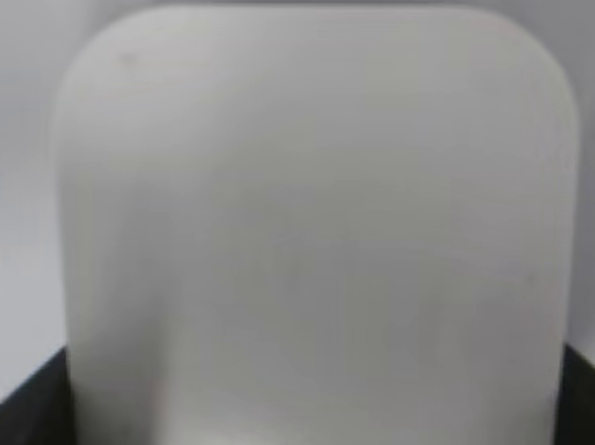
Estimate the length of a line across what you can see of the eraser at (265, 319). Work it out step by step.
True span ≈ 6.2 cm
Edge pixels: (68, 319), (565, 319)
Span in the image = 565 - 68 = 497 px
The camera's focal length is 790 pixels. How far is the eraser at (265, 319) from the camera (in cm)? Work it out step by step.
Distance = focal length × true span / span in the image = 790 × 6.2 / 497 = 9.9 cm
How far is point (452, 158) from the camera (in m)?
0.094
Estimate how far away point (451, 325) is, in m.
0.098
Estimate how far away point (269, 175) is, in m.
0.095
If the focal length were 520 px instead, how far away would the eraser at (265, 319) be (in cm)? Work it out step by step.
Distance = focal length × true span / span in the image = 520 × 6.2 / 497 = 6.5 cm
